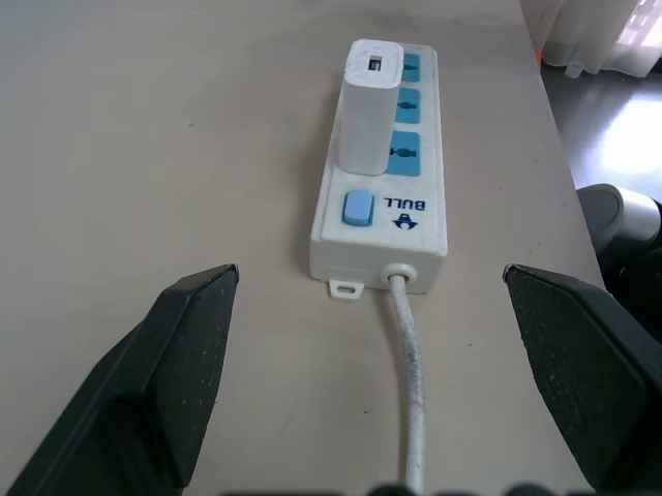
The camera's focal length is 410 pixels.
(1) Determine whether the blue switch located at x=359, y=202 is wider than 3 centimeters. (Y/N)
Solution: N
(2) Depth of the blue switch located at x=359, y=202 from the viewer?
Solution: approximately 17.3 centimeters
